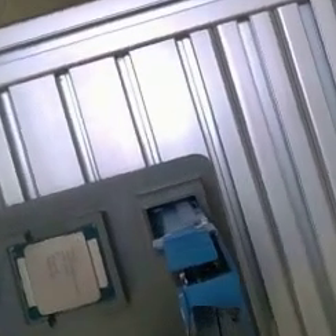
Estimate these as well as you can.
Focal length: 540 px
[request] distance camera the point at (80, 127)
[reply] 33.7 centimetres
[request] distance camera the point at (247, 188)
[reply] 33.6 centimetres
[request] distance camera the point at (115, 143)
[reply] 33.7 centimetres
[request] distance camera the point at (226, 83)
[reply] 33.5 centimetres
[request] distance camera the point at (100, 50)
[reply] 33.4 centimetres
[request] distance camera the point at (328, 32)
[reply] 33.2 centimetres
